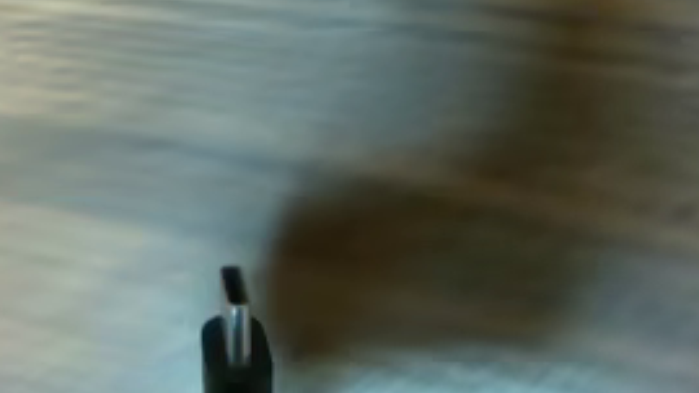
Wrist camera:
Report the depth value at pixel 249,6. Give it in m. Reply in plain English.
Close to 0.095 meters.
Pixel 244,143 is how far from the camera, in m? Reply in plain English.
Roughly 0.101 meters.
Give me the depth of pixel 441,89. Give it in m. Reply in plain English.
0.095 meters from the camera.
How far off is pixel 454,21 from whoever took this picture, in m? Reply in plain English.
Close to 0.092 meters.
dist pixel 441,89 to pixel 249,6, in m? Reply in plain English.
My estimate is 0.024 meters.
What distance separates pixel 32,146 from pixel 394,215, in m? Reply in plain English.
Roughly 0.048 meters in a straight line.
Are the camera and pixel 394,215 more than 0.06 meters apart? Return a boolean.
True
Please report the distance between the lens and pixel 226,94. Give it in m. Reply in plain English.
0.099 meters from the camera.
